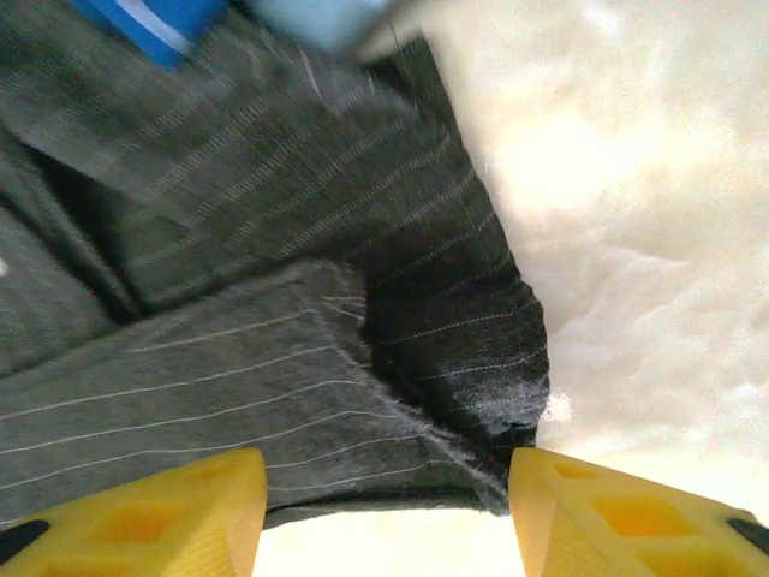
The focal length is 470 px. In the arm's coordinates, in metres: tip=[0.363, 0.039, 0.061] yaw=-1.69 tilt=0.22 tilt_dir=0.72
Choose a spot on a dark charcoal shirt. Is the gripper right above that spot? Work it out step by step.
Dark charcoal shirt: at (255, 251)
Going straight down, the gripper lands at: (404, 400)
Gap right in the picture ≈ -0.042 m
Gap up in the picture ≈ 0.034 m
Picture right, in the arm's axes = (cos(yaw), sin(yaw)) = (cos(-1.69), sin(-1.69)) = (-0.119, -0.993)
Picture up, in the arm's axes = (-sin(yaw), cos(yaw)) = (0.993, -0.119)
Move = gap right * picture right + gap up * picture up = -0.042 * (-0.119, -0.993) + 0.034 * (0.993, -0.119) = (0.039, 0.038) m
New position = tip + move = (0.363, 0.039) + (0.039, 0.038) = (0.402, 0.077) m
Distance to move = sqrt(0.039^2 + 0.038^2) = 0.054 m
Lined up (within 0.02 m)? 0.054 >= 0.02, so no
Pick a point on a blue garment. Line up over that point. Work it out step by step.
Blue garment: at (164, 27)
Going straight down, the gripper lands at: (404, 400)
Gap right in the picture ≈ -0.046 m
Gap up in the picture ≈ 0.084 m
Picture right, in the arm's axes = (cos(yaw), sin(yaw)) = (cos(-1.69), sin(-1.69)) = (-0.119, -0.993)
Picture up, in the arm's axes = (-sin(yaw), cos(yaw)) = (0.993, -0.119)
Move = gap right * picture right + gap up * picture up = -0.046 * (-0.119, -0.993) + 0.084 * (0.993, -0.119) = (0.089, 0.036) m
New position = tip + move = (0.363, 0.039) + (0.089, 0.036) = (0.452, 0.075) m
Distance to move = sqrt(0.089^2 + 0.036^2) = 0.096 m
Lined up before the move (within 0.02 m)? 0.096 >= 0.02, so no
